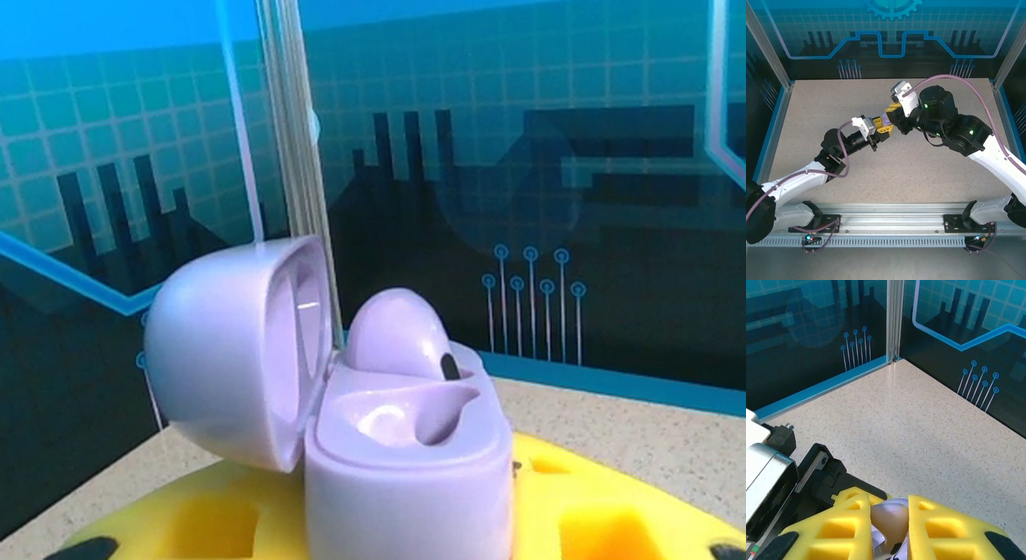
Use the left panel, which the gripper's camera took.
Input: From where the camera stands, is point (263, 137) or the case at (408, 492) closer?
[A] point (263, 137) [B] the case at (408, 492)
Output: B
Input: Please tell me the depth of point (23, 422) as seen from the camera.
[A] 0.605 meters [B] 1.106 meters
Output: A
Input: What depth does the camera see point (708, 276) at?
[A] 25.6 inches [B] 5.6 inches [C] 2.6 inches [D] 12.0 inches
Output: A
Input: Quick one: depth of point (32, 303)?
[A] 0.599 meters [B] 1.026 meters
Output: A
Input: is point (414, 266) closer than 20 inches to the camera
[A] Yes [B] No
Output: B
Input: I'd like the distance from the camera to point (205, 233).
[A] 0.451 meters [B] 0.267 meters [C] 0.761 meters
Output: C
